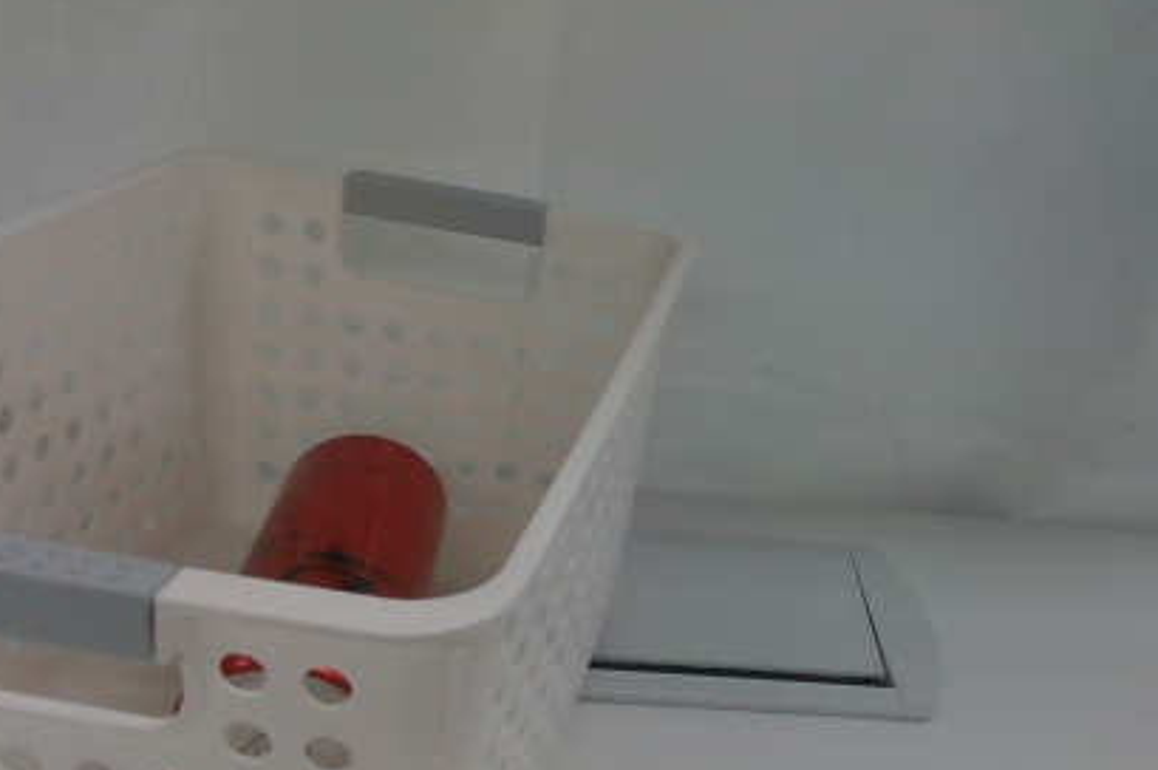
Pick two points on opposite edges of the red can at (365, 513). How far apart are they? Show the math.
Actual size: about 5.3 cm
Edges: (276, 499), (443, 527)
Size in the image = sqrt((443 - 276)^2 + (527 - 499)^2) = 169 px
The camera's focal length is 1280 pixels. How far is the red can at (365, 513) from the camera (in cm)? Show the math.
Distance from the camera = focal length * actual size / size in the image = 1280 * 5.3 / 169 = 40.1 cm
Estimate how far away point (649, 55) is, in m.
0.486
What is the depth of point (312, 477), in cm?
41.7
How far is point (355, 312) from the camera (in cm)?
45.6
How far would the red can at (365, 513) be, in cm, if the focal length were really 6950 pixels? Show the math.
Distance from the camera = focal length * actual size / size in the image = 6950 * 5.3 / 169 = 218.0 cm
